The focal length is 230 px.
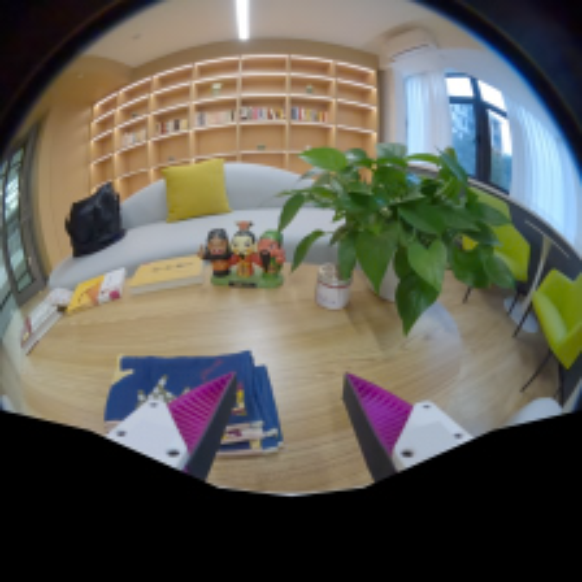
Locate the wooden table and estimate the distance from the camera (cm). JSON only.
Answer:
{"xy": [300, 352], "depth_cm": 36.1}

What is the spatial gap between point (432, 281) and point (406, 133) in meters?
3.12

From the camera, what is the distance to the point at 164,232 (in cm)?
103.3

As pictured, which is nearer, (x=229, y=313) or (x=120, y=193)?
(x=229, y=313)

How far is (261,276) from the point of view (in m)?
0.53

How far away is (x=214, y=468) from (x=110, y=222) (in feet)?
4.21

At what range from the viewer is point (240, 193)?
135.0 cm

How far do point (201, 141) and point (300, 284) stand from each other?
270.1 centimetres

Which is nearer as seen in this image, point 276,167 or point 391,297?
point 391,297

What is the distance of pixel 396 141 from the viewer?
2183mm

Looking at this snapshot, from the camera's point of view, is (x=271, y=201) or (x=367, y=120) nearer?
(x=271, y=201)

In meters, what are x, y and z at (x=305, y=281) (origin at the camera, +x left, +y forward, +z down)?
(-0.034, 0.546, -0.020)

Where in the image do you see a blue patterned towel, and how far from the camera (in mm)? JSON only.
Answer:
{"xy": [172, 391], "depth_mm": 266}

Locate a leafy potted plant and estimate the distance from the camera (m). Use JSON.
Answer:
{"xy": [396, 222], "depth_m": 0.291}

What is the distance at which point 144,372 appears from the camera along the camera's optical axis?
0.912ft

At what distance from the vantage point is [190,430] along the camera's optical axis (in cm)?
8.2

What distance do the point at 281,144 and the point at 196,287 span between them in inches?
103.55

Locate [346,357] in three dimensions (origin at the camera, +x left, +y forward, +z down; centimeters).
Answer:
(-9.1, 35.3, 10.9)

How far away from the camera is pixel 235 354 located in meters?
0.33

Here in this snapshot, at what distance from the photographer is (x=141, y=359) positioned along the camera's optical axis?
11.68 inches

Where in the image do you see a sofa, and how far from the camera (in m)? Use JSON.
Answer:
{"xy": [162, 222], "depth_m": 1.224}
